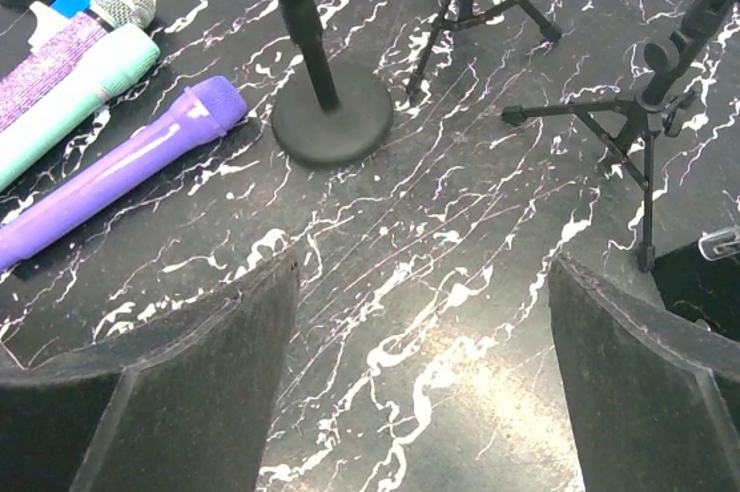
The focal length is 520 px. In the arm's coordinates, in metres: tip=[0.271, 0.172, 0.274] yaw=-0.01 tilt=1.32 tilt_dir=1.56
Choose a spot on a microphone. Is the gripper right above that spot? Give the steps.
Microphone: pixel (205, 112)
Where the gripper would land: (429, 381)
Offset right in the image ≈ -0.185 m
Offset up in the image ≈ 0.204 m
Image right, in the arm's axes = (cos(yaw), sin(yaw)) = (cos(-0.01), sin(-0.01)) = (1.000, -0.010)
Image up, in the arm's axes = (-sin(yaw), cos(yaw)) = (0.010, 1.000)
Move = offset right × image right + offset up × image up = -0.185 × (1.000, -0.010) + 0.204 × (0.010, 1.000) = (-0.183, 0.206) m
New position = tip + move = (0.271, 0.172) + (-0.183, 0.206) = (0.088, 0.378) m
Distance to move = √((-0.183)² + 0.206²) = 0.276 m
Lined up (within 0.02 m)? 0.276 ≥ 0.02, so no
